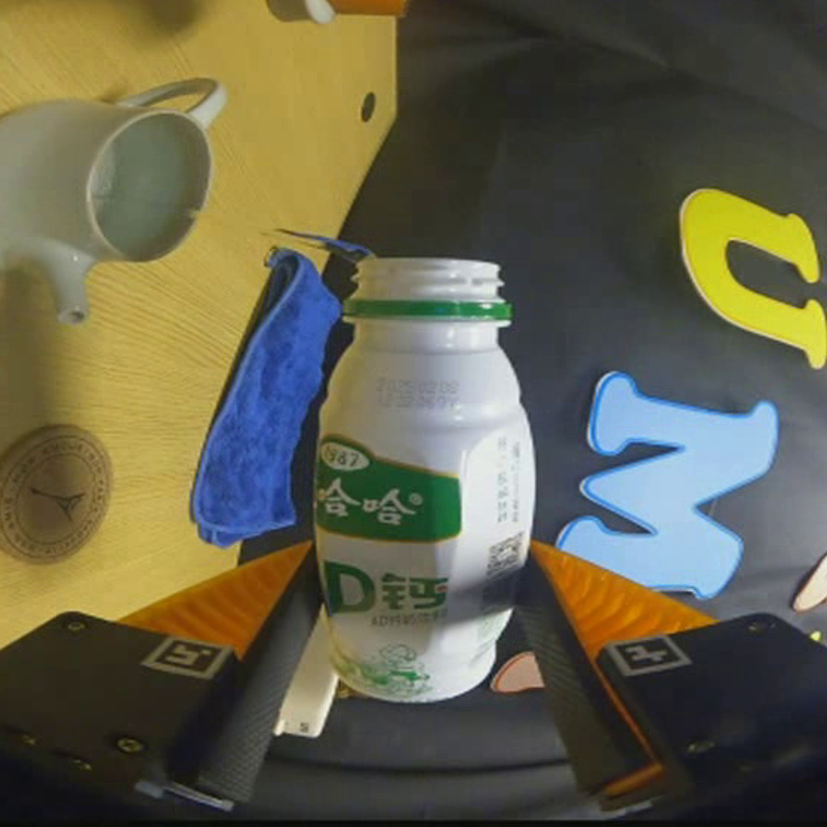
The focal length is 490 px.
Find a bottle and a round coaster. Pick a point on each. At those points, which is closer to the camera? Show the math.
Bottle: pixel (421, 461), depth ~ 10.2 cm
Round coaster: pixel (46, 495), depth ~ 16.7 cm
Comparison: 10.2 < 16.7
Closer to the camera: bottle
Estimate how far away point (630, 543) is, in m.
0.469
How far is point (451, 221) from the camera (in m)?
0.571
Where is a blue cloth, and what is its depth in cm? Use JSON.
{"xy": [243, 476], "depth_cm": 32.7}
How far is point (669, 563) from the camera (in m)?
0.458
